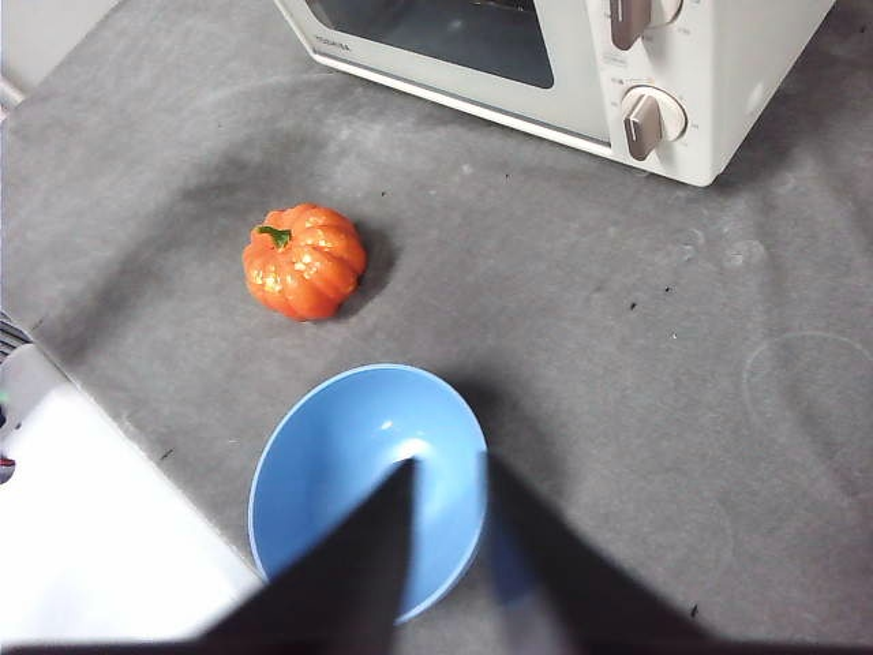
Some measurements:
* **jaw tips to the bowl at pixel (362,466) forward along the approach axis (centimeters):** 21.6
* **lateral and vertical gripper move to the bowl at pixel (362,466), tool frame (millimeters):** 53 left; 144 down
